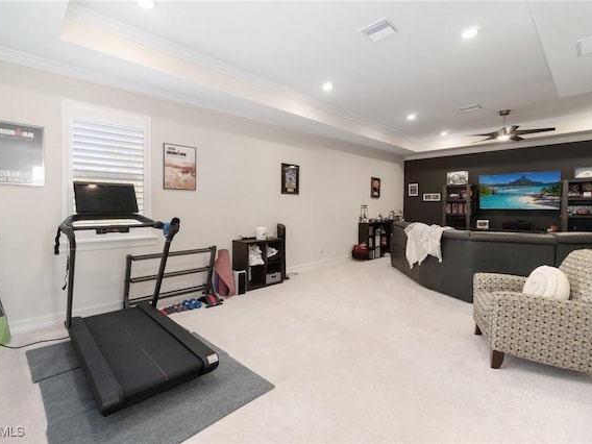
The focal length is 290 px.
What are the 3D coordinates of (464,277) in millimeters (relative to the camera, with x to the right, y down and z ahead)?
(2232, 742, 4005)

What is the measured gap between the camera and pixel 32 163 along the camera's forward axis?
9.21 feet

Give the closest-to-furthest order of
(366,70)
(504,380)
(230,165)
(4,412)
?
1. (4,412)
2. (504,380)
3. (366,70)
4. (230,165)

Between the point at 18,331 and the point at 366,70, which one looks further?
the point at 366,70

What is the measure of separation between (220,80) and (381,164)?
524 cm

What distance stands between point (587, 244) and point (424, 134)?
4.43 meters

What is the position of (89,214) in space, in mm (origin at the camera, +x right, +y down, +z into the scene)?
(-1948, -73, 2699)

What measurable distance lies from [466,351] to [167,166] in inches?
151

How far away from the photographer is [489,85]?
14.1 feet

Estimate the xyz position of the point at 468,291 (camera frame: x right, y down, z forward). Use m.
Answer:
(2.27, 0.91, 3.97)

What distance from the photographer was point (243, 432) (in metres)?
1.67

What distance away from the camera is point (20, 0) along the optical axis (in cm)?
201

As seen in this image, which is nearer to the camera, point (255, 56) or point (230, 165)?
point (255, 56)

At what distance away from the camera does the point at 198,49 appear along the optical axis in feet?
10.5

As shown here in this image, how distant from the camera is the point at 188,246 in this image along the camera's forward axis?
13.0 feet

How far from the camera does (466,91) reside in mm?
4479

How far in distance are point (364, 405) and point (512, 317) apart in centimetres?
137

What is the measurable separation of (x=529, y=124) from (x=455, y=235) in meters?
4.02

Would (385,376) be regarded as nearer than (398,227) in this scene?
Yes

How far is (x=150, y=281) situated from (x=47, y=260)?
108cm

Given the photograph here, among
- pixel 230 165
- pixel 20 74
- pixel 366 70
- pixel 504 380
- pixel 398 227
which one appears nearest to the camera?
pixel 504 380

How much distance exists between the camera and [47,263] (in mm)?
2924

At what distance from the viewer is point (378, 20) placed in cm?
276
